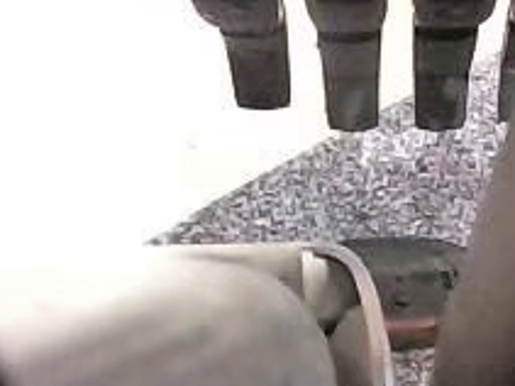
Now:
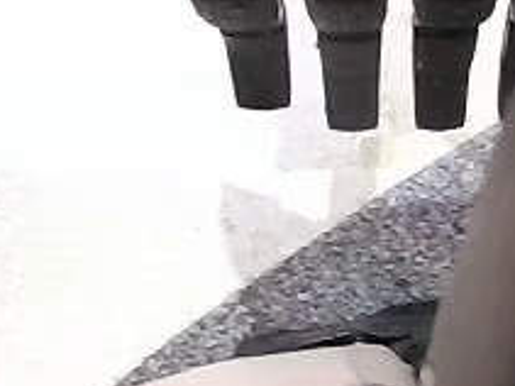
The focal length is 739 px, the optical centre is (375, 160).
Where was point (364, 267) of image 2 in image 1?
[326, 194]
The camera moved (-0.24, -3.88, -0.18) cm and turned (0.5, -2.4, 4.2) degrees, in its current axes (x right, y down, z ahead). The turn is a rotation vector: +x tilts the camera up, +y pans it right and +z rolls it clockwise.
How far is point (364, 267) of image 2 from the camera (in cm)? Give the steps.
Same point in image 1: (326, 194)
Lens distortion: small
Without the rotation = (326, 194) rotated by (-0.5, 2.4, -4.2) degrees = (360, 203)
Disparity in y = 203 - 267 = -64 px
Pixels from centre = 203 - 160 = 43 px
Depth = (focal length * move down - pixels from centre * move ahead) / disparity = (739 * (-3.88) - 43 * (-0.18)) / (-64) = (-2867.32 - (-7.74)) / (-64) = -2859.58 / (-64) = 44.7 cm
